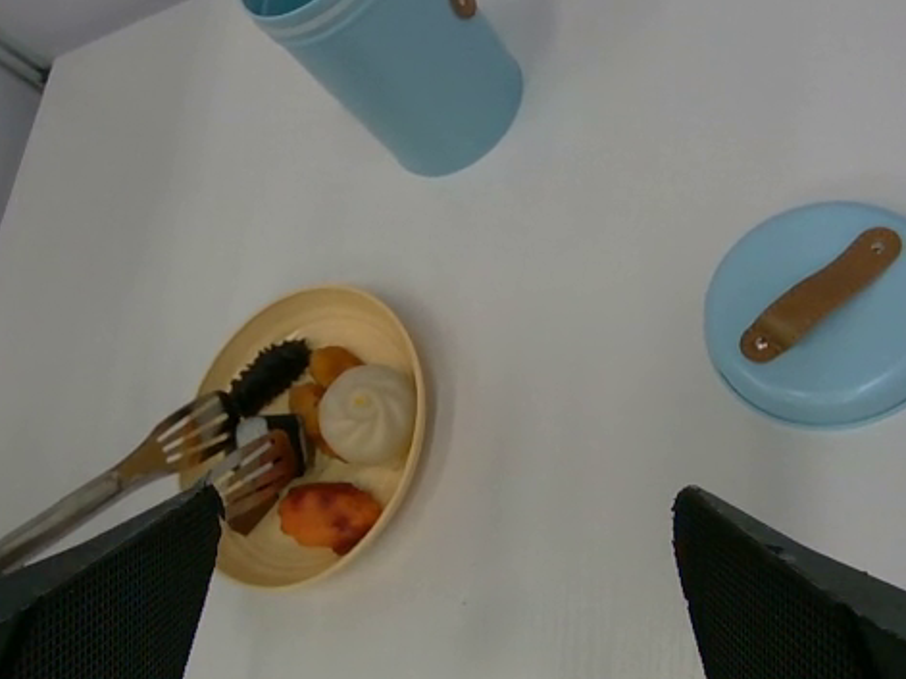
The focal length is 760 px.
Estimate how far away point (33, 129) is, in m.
0.860
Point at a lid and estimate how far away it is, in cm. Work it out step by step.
Location: (833, 347)
Edge pixels: (831, 202), (831, 426)
Size in pixels = 426 − 202 = 224 px
Actual size ≈ 10.7 cm
Distance from the camera = focal length × actual size / size in pixels = 760 × 10.7 / 224 = 36.3 cm
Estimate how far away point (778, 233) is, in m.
0.365
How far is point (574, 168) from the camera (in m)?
0.463
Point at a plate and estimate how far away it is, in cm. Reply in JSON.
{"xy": [329, 316], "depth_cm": 50.9}
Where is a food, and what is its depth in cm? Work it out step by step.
Location: (333, 518)
Edge pixels: (329, 483), (329, 547)
Size in pixels = 547 − 483 = 64 px
Actual size ≈ 3.7 cm
Distance from the camera = focal length × actual size / size in pixels = 760 × 3.7 / 64 = 43.9 cm
